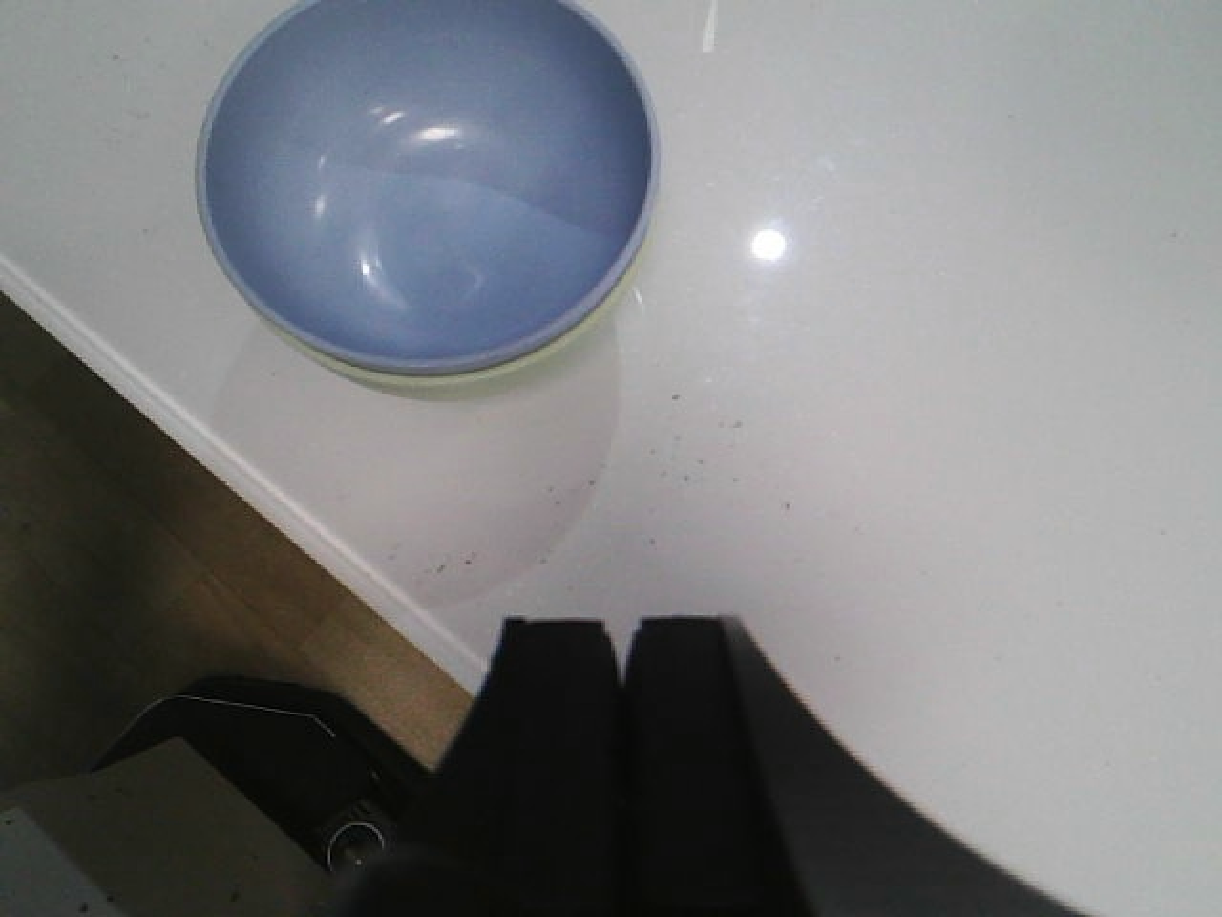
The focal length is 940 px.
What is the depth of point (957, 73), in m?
0.379
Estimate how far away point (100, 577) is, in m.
1.121
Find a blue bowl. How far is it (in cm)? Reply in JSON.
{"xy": [432, 170], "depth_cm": 33.9}
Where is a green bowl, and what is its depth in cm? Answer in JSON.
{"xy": [480, 379], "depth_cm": 26.9}
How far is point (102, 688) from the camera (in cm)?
107.4
